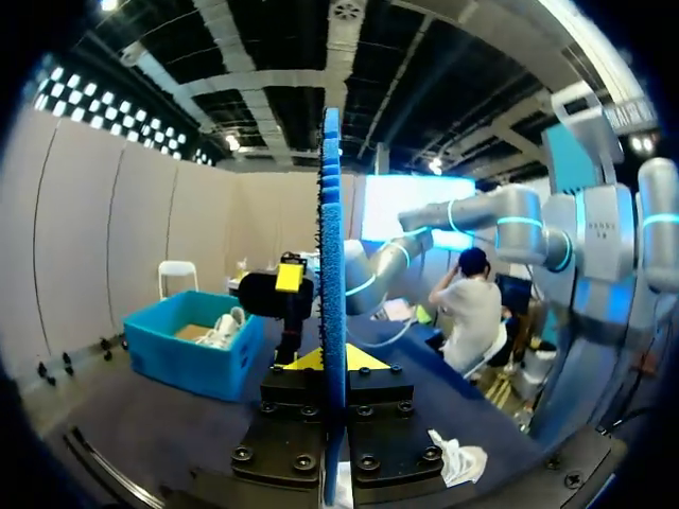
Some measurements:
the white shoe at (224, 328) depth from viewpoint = 0.5 m
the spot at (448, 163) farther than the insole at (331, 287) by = 5.3 m
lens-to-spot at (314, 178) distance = 2.4 m
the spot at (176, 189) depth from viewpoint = 1.9 m
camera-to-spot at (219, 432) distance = 0.3 m
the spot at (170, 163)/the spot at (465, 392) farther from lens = the spot at (170, 163)
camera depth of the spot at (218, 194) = 2.4 m
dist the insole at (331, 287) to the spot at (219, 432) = 0.4 m
